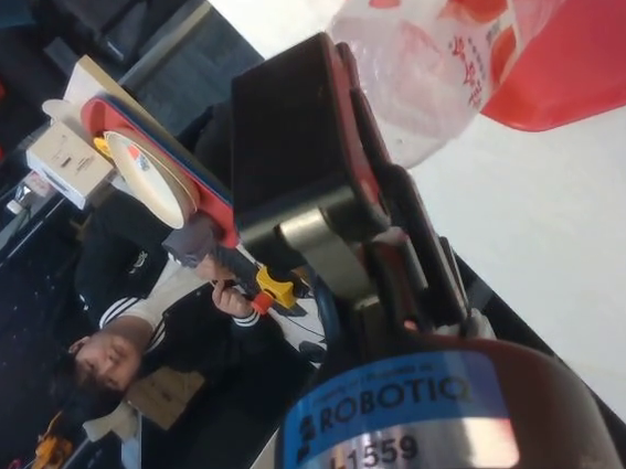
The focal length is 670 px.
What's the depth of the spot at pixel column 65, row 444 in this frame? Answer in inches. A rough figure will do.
approximately 111 in
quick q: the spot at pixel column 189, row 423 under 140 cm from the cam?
no
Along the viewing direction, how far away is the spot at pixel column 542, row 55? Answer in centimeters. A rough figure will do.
approximately 44 cm
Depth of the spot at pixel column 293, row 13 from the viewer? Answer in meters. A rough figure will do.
approximately 0.57 m
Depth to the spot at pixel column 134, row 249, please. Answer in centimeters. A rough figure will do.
approximately 181 cm
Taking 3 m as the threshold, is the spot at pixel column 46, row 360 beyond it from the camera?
yes
